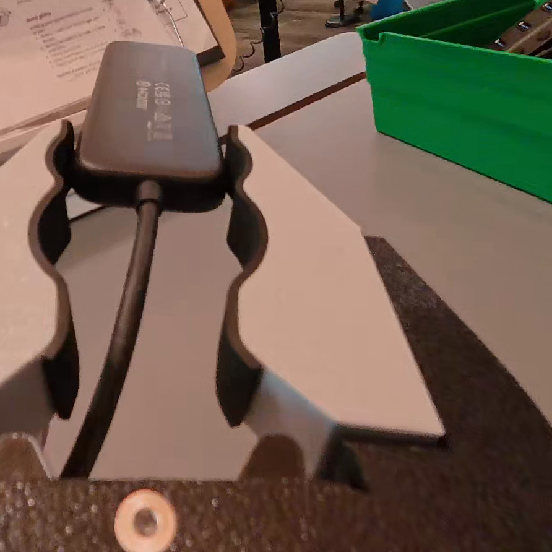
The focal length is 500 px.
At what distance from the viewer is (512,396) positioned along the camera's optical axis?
0.264 feet

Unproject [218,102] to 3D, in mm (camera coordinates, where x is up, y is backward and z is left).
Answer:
(229, -627, 78)

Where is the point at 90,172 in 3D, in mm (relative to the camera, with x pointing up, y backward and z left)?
(25, -110, 45)

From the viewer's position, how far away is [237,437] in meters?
0.261

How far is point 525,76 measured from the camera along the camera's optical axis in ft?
1.146

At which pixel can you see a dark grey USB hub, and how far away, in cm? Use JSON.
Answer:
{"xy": [150, 103], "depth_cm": 13.9}

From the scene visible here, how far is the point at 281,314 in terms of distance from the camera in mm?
83

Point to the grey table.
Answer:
(456,296)

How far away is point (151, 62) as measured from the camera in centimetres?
16.0

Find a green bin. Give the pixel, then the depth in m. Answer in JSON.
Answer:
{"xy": [520, 122], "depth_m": 0.374}

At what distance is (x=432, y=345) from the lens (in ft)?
0.278

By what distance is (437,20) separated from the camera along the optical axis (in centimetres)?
48.8

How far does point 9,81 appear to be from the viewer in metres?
0.319
